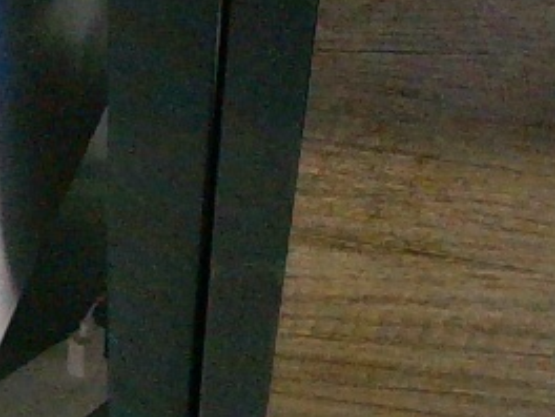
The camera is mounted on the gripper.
> Tell me the distance from the camera to the surface at (444, 396). Give it in inches.
13.4 inches
> Please estimate how far the surface at (274, 163) lies from the surface at (436, 78). Give it in inches.
2.2 inches
> distance from camera to the surface at (240, 342)? Give it in inches.
12.7 inches
> How far is the surface at (444, 396) to the surface at (314, 32)? Give it in inches.
6.3 inches
> Please estimate how far the surface at (535, 306) lies from the surface at (530, 354). Give it in inches.
0.9 inches
> Estimate the distance between the camera and the surface at (274, 163). Give it in inches.
11.2 inches
> Find the distance between the surface at (436, 78) and the camera. Give it in inches.
10.7 inches
